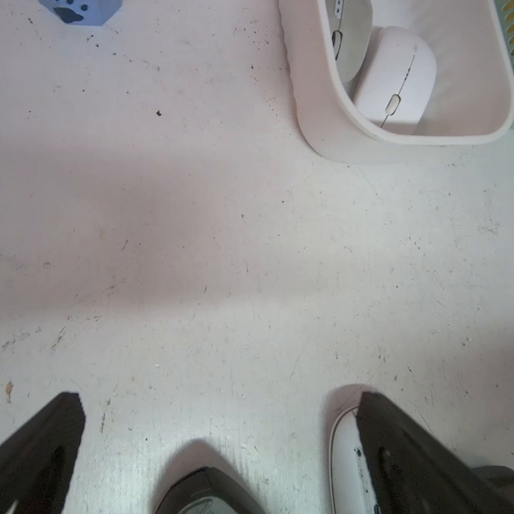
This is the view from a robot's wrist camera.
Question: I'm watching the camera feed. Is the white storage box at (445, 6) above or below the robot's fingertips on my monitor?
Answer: In the photo, the white storage box at (445, 6) is above the robot's fingertips.

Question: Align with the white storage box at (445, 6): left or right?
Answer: It's right for the white storage box at (445, 6).

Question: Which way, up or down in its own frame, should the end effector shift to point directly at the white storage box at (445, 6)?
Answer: Shift up.

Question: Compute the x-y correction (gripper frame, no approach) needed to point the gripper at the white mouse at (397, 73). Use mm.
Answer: Move the gripper 146 mm right and 91 mm up.

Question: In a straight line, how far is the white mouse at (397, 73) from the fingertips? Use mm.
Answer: Something like 274 mm.

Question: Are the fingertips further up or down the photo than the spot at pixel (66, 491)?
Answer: The fingertips are further up in the photo.

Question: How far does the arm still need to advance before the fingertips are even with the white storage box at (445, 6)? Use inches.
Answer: Close to 10.5 in.

